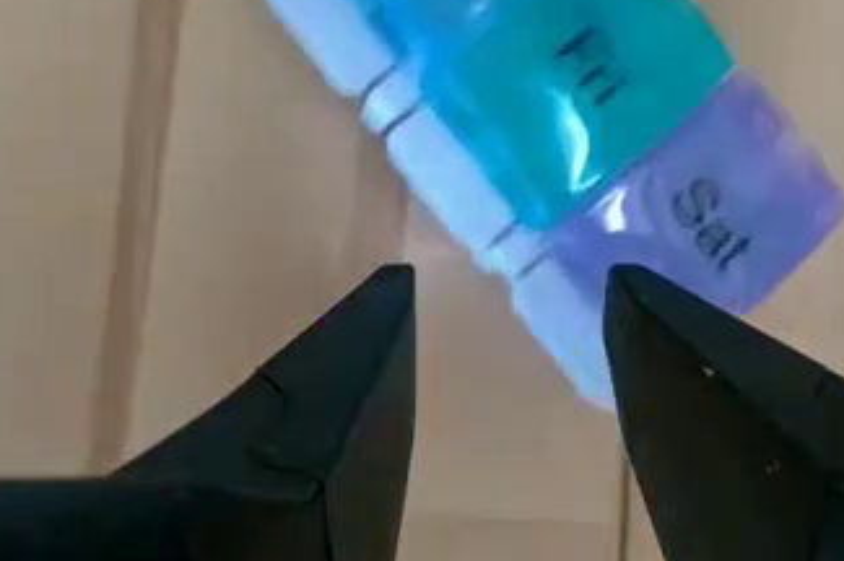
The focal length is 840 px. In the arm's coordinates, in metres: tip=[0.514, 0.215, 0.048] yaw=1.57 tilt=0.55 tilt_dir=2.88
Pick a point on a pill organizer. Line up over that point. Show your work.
Pill organizer: pixel (481, 3)
Going straight down, the gripper lands at: (461, 304)
Error right in the picture ~ -0.003 m
Error up in the picture ~ 0.045 m
Picture right, in the arm's axes = (cos(yaw), sin(yaw)) = (cos(1.57), sin(1.57)) = (0.001, 1.000)
Picture up, in the arm's axes = (-sin(yaw), cos(yaw)) = (-1.000, 0.001)
Move = error right * picture right + error up * picture up = -0.003 * (0.001, 1.000) + 0.045 * (-1.000, 0.001) = (-0.045, -0.003) m
Goal = tip + move = (0.514, 0.215) + (-0.045, -0.003) = (0.469, 0.212) m
Length of the move = sqrt((-0.045)**2 + (-0.003)**2) = 0.045 m
Lined up before the move (within 0.02 m)? 0.045 >= 0.02, so no
